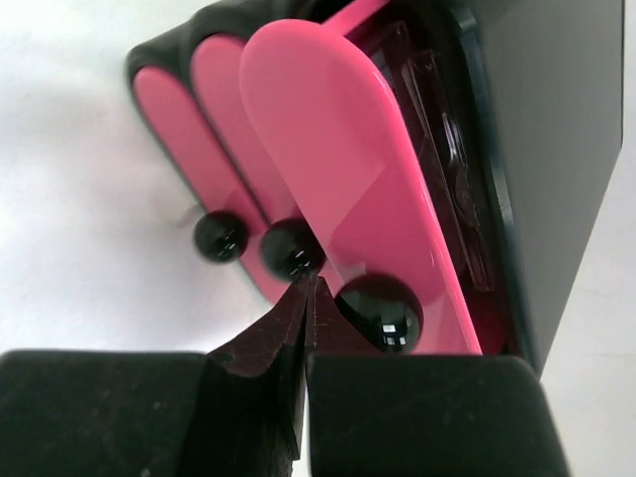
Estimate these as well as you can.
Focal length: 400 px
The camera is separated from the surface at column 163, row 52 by 7 inches.
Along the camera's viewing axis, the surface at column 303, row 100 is 4 inches out.
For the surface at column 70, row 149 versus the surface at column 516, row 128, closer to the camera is the surface at column 516, row 128.
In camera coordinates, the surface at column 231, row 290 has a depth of 11 inches.
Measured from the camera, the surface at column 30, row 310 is 7 inches away.
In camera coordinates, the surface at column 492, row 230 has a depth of 5 inches.
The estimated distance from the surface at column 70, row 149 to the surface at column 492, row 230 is 8 inches.
